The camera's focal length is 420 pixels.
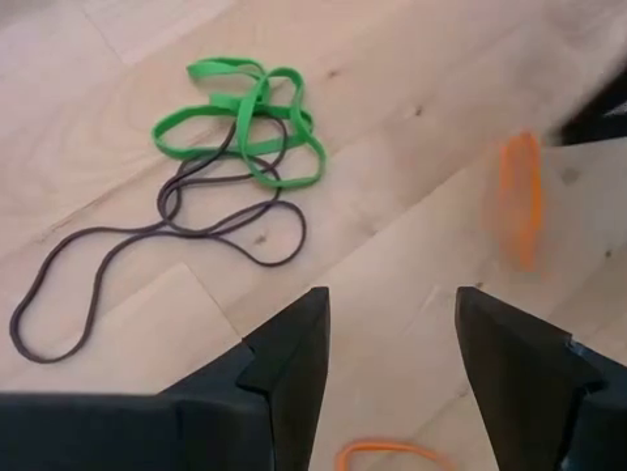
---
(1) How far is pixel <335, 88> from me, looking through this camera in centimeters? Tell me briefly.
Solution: 23.1 cm from the camera.
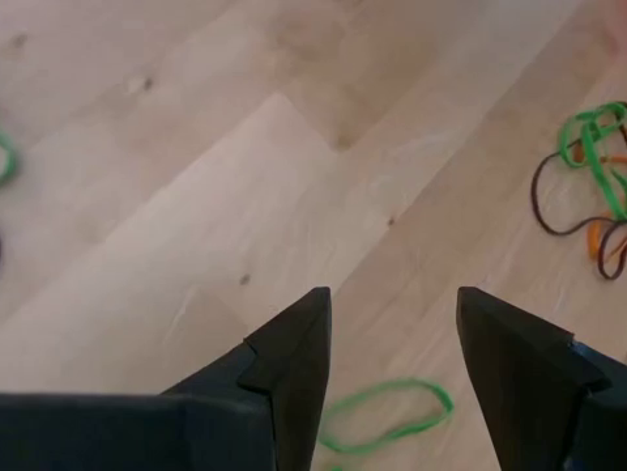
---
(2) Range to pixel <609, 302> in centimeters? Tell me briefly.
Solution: I'd estimate 27.2 cm.
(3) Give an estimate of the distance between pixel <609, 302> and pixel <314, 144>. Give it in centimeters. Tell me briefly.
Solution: Around 23.0 cm.
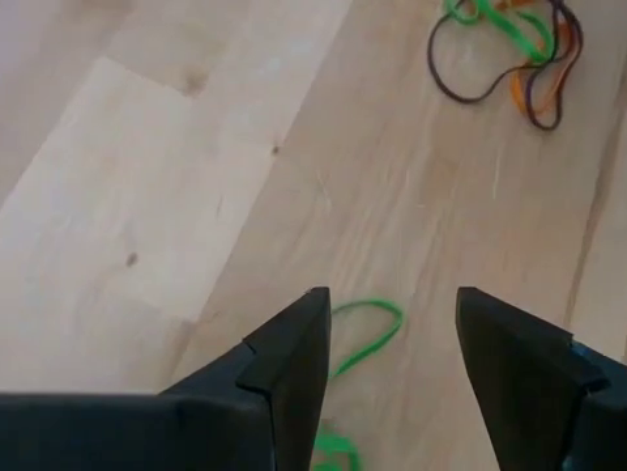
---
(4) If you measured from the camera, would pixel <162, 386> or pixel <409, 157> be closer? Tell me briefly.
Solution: Pixel <162, 386> is in front.
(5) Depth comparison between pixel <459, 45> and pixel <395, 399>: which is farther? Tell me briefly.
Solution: Pixel <459, 45>.
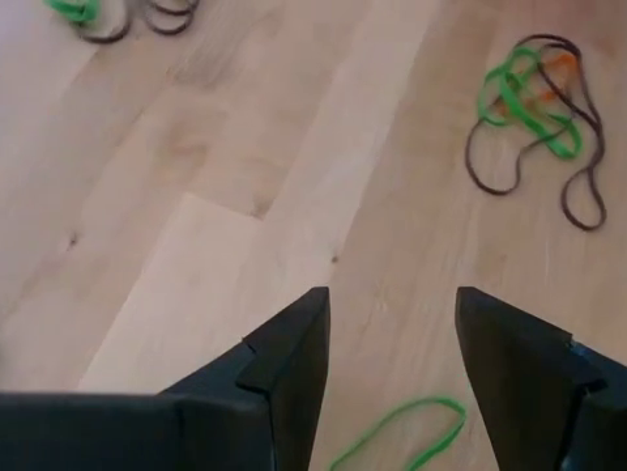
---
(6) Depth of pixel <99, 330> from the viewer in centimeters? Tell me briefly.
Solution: About 22.1 cm from the camera.
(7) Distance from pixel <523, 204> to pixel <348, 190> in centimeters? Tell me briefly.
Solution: Close to 11.2 cm.
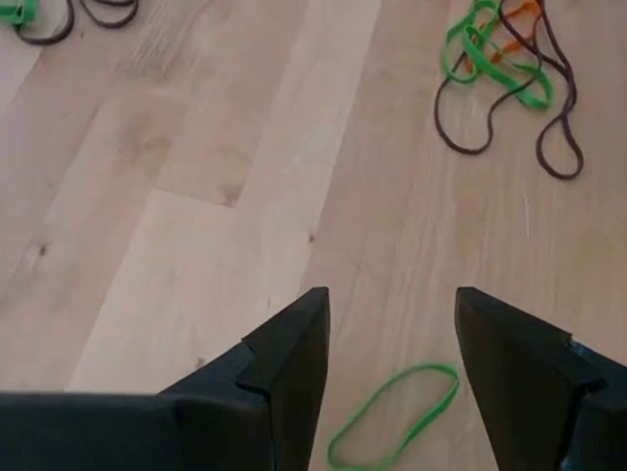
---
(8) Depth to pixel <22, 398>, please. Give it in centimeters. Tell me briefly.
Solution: Roughly 3.8 cm from the viewpoint.
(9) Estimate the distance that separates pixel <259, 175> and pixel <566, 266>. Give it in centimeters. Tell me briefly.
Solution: I'd say 18.5 cm.
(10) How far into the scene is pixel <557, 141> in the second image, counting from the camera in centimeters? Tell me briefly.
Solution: Around 27.8 cm.
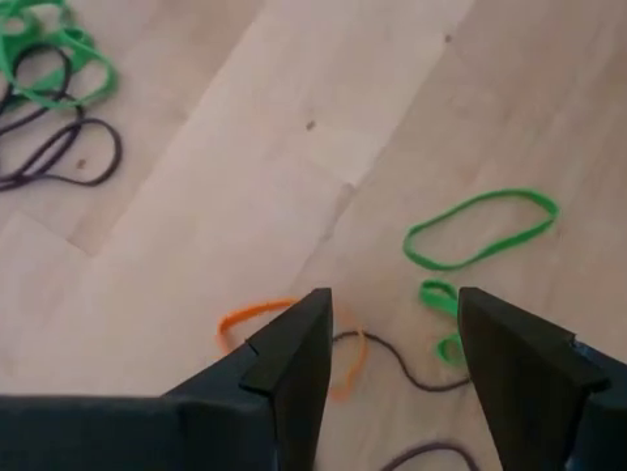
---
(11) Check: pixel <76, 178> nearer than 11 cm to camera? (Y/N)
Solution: N
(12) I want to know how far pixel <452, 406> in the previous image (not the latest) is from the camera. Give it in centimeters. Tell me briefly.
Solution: Its depth is about 20.7 cm.
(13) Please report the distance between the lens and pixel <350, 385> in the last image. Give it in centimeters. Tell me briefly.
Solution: Estimated at 19.9 cm.
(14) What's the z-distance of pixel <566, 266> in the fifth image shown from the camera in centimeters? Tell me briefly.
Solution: The depth is 23.1 cm.
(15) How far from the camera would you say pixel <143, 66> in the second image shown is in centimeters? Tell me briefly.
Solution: The camera is 20.7 cm from pixel <143, 66> in the second image shown.
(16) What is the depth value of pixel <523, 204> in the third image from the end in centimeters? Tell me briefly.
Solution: Looks like 25.5 cm.
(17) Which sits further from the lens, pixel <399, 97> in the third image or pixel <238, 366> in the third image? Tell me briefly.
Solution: Pixel <399, 97> in the third image is deeper.
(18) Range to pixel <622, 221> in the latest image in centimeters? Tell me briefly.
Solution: About 19.6 cm.
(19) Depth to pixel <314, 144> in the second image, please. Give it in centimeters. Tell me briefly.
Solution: I'd estimate 22.6 cm.
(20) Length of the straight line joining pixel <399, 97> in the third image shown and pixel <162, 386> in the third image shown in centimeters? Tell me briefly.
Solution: I'd say 19.0 cm.
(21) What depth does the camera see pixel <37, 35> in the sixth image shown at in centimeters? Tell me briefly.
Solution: 23.4 cm.
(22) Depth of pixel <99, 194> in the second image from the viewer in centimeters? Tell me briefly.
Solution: Estimated at 19.4 cm.
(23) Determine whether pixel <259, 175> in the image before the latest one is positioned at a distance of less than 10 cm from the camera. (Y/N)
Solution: N
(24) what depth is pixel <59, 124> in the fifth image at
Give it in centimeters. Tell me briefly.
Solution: Roughly 25.5 cm.
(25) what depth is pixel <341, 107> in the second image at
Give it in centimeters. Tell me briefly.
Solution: 23.4 cm, roughly.
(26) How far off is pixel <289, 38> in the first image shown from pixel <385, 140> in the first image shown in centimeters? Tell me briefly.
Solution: Close to 7.6 cm.
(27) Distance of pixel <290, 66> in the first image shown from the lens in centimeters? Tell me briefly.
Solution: I'd say 23.0 cm.
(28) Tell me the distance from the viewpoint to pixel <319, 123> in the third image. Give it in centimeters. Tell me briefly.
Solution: 22.6 cm or so.
